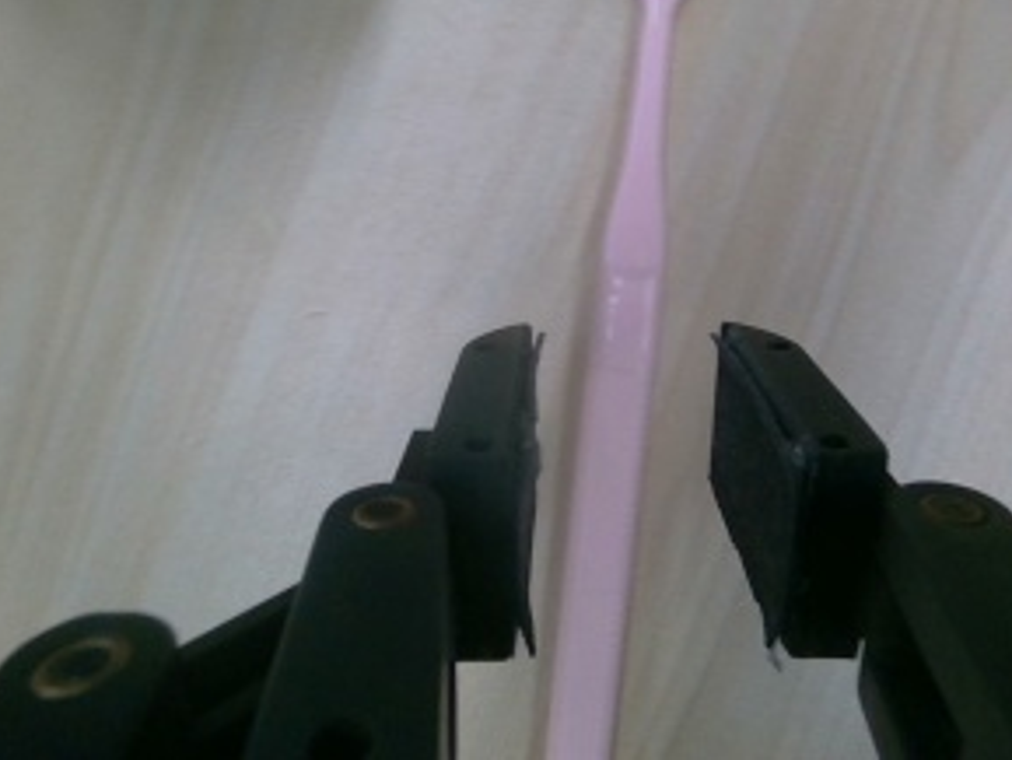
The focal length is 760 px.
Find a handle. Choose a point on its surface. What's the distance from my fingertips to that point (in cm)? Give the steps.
Where the fingertips would meet: pixel (623, 384), depth ≈ 11.2 cm
Handle: pixel (618, 376), depth ≈ 15.0 cm
Forward = object depth − fingertip depth = 15.0 − 11.2 = 3.8 cm
Right of the fingertips ≈ 0.3 cm
Down from the fingertips ≈ 0.1 cm
Total distance = √(forward² + right² + down²) = √(3.8² + 0.3² + 0.1²) = 3.8 cm
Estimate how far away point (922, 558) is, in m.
0.063
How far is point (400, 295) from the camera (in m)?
0.149
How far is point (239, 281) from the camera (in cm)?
14.8
